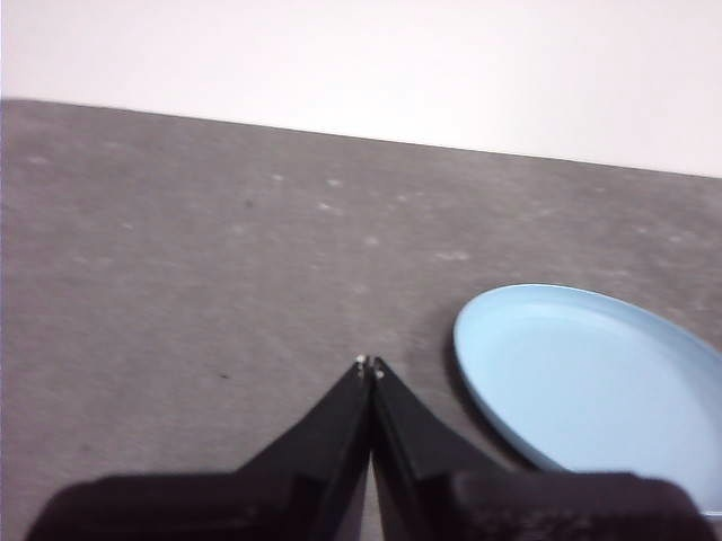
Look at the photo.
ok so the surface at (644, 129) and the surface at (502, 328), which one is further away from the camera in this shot surface at (644, 129)
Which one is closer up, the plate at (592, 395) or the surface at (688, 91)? plate at (592, 395)
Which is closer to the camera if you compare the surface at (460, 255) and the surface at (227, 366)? surface at (227, 366)
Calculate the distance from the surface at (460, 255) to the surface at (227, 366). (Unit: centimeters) 26.2
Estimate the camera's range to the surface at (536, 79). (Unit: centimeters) 76.7
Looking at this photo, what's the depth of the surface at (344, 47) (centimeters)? 70.5
